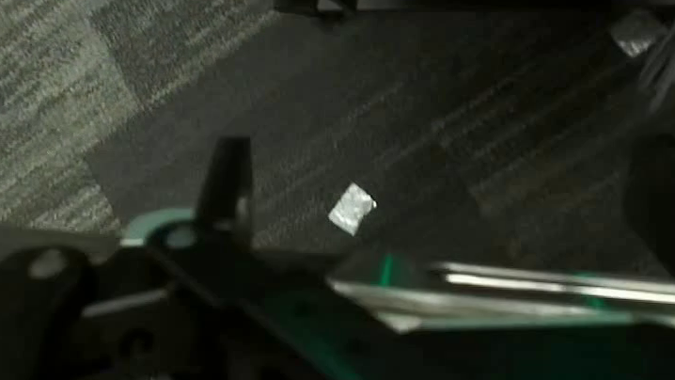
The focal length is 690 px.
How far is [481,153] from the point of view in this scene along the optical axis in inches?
42.33

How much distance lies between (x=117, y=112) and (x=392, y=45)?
0.50 m

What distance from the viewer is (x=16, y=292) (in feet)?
0.33

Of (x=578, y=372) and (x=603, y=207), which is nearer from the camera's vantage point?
(x=578, y=372)

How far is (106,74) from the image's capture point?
122.7cm

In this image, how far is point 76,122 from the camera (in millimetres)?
1244

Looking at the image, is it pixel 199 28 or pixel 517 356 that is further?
pixel 199 28

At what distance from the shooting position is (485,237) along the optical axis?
107.8 centimetres

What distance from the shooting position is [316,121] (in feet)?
3.74

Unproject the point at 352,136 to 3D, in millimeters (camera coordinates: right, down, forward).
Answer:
(24, -88, 1126)

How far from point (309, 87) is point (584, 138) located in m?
0.44

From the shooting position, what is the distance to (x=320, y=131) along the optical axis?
44.84 inches

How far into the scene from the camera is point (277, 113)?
1155mm

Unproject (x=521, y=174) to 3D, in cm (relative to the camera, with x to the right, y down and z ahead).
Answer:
(28.3, -2.5, 106.2)

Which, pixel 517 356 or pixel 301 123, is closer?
pixel 517 356

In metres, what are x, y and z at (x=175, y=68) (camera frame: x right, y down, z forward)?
(-0.283, -0.213, 1.194)

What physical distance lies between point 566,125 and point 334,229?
1.312 ft

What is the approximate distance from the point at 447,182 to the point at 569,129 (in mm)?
200

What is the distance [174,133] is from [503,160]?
0.56 metres

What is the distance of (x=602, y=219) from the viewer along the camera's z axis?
1.04 meters

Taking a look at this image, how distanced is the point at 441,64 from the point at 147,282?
1020 millimetres
